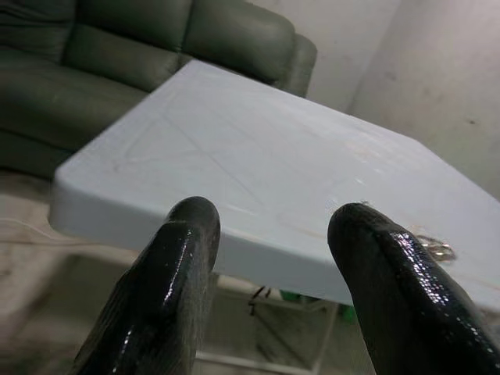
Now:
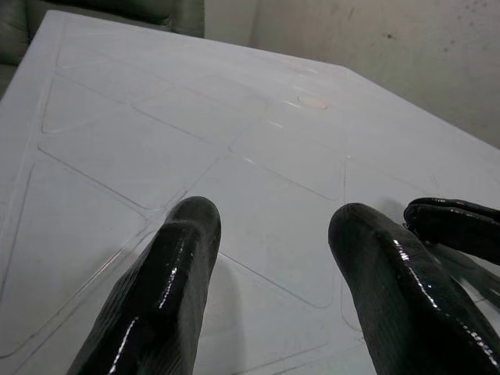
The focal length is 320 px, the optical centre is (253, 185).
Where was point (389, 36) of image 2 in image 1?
[471, 122]
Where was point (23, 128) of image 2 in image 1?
[158, 107]
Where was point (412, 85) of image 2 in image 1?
[485, 169]
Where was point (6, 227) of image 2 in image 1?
[142, 133]
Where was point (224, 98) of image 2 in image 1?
[283, 127]
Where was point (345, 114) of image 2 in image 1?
[378, 161]
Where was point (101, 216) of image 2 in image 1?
[180, 144]
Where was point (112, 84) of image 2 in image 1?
[212, 103]
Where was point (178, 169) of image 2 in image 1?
[228, 143]
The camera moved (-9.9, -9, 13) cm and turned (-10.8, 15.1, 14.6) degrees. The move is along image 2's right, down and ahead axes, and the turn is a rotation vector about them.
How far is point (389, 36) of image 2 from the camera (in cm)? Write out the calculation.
Match in image 1: (471, 122)
Lens distortion: small
Corrected for the turn = (471, 122) rotated by (10.8, -15.1, -14.6) degrees = (347, 28)
Parallax in x = 347 - 389 = -42 px
Pixels from centre = 347 - 253 = 94 px
Depth = (focal length × move right - pixels from centre × move ahead) / parallax = (320 × (-9.9) - 94 × 13) / (-42) = (-3168 - 1222) / (-42) = -4390 / (-42) = 104.5 cm
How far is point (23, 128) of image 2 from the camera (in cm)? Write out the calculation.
Match in image 1: (158, 107)
Lens distortion: small
Corrected for the turn = (158, 107) rotated by (10.8, -15.1, -14.6) degrees = (16, 68)
Parallax in y = 68 - 128 = -60 px
Pixels from centre = 68 - 185 = -117 px
Depth = (focal length × move down - pixels from centre × move ahead) / parallax = (320 × (-9) - (-117) × 13) / (-60) = (-2880 - (-1521)) / (-60) = -1359 / (-60) = 22.6 cm
